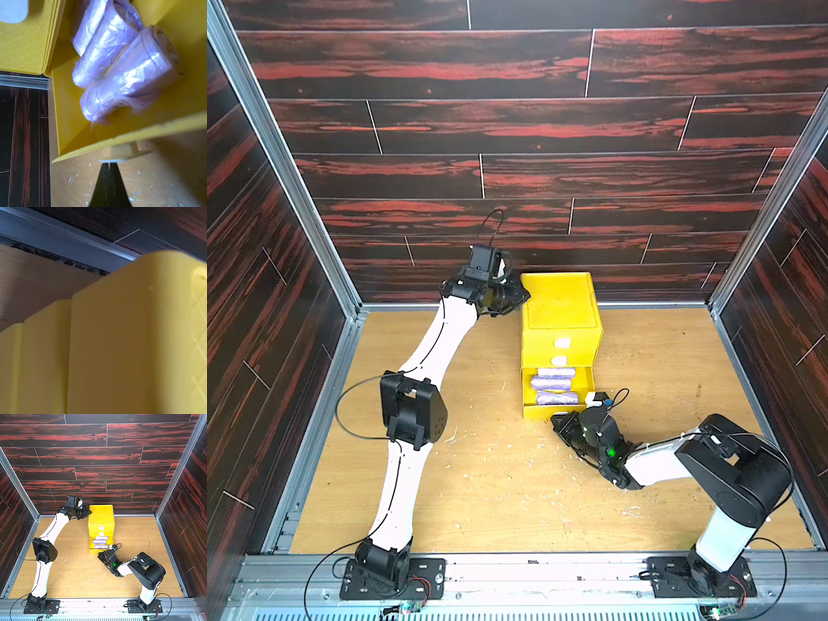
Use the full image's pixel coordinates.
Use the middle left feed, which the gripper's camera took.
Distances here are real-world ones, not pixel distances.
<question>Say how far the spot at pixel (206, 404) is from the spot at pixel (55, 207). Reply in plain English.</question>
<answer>The actual distance between the spot at pixel (206, 404) and the spot at pixel (55, 207) is close to 268 mm.</answer>
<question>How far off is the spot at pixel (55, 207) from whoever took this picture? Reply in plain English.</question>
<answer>The range from the camera to the spot at pixel (55, 207) is 319 mm.</answer>
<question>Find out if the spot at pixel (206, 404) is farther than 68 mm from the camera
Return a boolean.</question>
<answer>True</answer>
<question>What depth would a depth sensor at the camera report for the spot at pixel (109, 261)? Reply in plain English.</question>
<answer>The estimated depth of the spot at pixel (109, 261) from the camera is 367 mm.</answer>
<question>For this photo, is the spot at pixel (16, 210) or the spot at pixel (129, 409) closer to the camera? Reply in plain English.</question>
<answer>Looking at the spot at pixel (16, 210) and the spot at pixel (129, 409), what sits nearer the lens is the spot at pixel (129, 409).</answer>
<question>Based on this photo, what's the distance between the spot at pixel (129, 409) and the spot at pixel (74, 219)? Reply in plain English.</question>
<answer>The distance from the spot at pixel (129, 409) to the spot at pixel (74, 219) is 275 mm.</answer>
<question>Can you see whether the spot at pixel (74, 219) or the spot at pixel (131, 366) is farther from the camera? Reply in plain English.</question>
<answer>Depth comparison of the spot at pixel (74, 219) and the spot at pixel (131, 366): the farther is the spot at pixel (74, 219).</answer>
